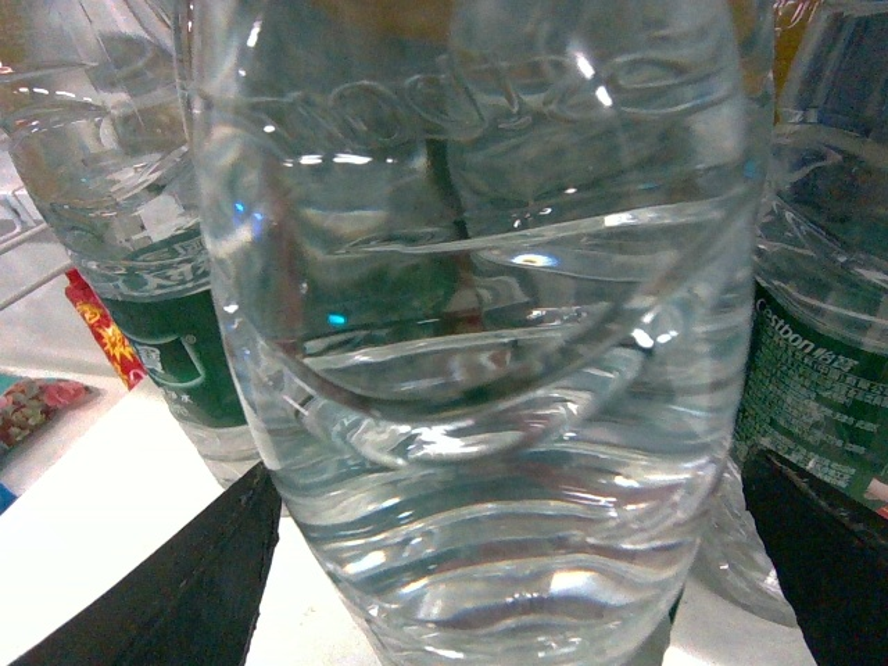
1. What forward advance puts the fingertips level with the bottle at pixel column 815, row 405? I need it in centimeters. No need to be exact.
2 centimeters.
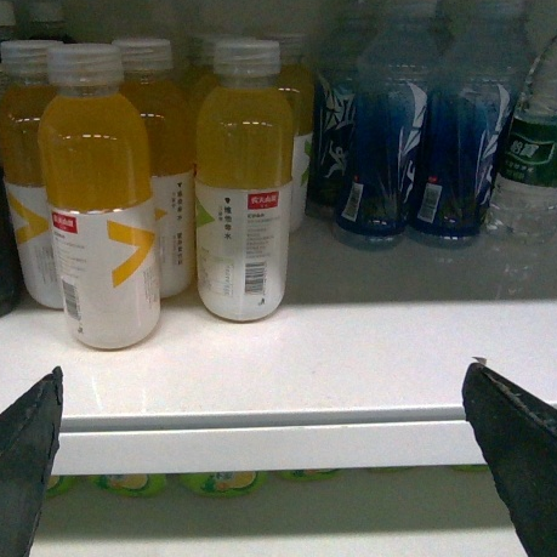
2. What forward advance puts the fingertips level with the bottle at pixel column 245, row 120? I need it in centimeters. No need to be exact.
22 centimeters.
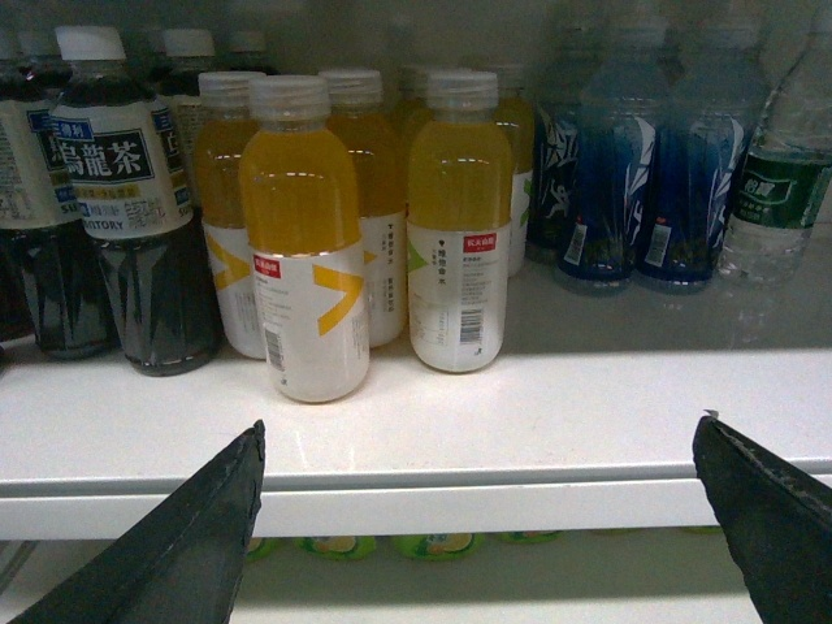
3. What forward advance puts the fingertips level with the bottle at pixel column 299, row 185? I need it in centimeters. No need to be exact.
19 centimeters.
